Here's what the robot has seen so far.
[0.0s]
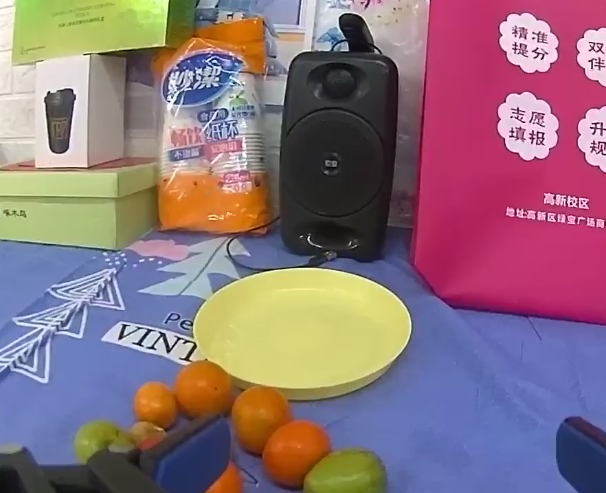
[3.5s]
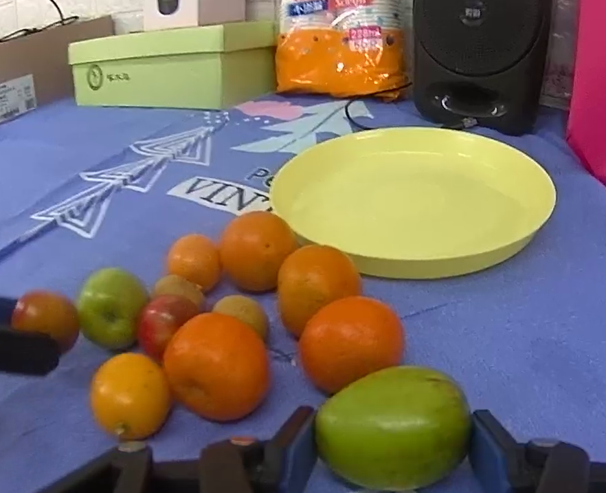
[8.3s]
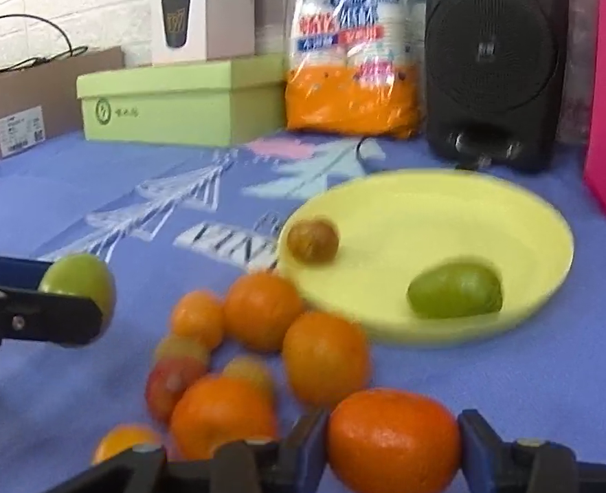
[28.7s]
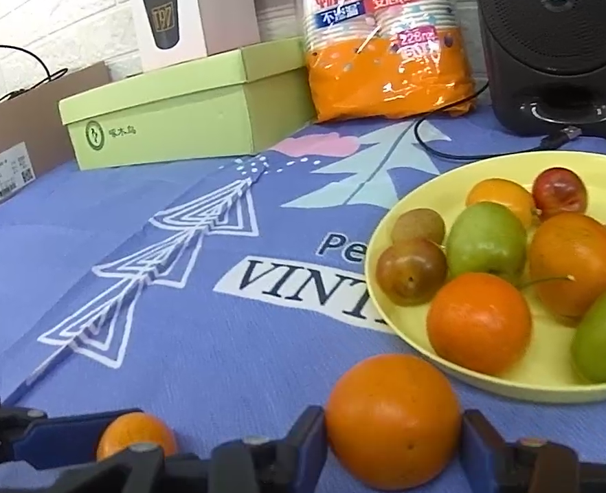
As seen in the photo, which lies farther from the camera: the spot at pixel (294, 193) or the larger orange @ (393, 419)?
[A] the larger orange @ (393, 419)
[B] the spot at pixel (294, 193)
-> [B]
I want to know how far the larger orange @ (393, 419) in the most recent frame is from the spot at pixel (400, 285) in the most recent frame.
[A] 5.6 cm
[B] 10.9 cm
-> [B]
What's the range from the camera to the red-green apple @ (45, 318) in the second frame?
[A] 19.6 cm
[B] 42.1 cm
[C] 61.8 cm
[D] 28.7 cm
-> [A]
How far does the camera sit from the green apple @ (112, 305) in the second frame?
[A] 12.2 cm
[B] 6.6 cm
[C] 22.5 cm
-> [C]
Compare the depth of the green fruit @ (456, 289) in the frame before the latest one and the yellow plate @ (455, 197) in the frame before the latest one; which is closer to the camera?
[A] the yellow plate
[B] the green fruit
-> [B]
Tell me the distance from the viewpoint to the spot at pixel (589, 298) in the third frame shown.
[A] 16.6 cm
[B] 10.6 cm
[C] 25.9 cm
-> [C]
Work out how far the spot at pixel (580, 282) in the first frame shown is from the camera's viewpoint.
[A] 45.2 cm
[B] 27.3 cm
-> [A]
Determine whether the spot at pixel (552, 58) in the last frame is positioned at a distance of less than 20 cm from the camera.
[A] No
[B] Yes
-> [A]
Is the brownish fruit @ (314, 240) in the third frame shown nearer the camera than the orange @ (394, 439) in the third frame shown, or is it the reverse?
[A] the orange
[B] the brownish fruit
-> [A]
